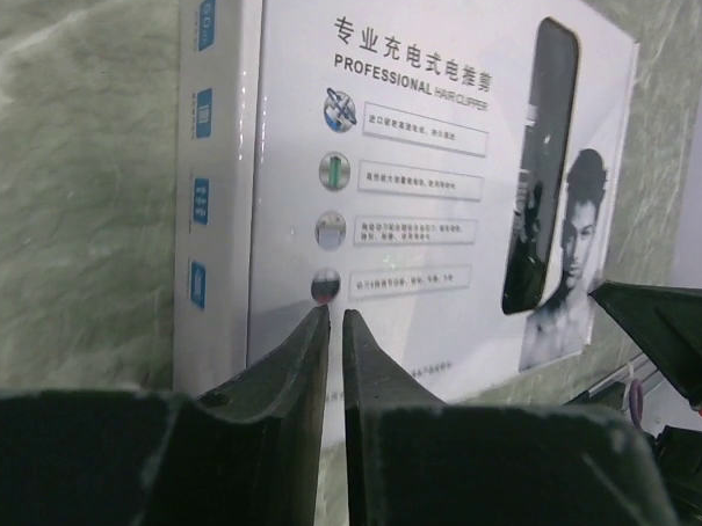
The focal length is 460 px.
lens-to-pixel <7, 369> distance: 15.7 cm
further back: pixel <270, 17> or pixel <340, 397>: pixel <270, 17>
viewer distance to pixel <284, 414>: 6.6 cm
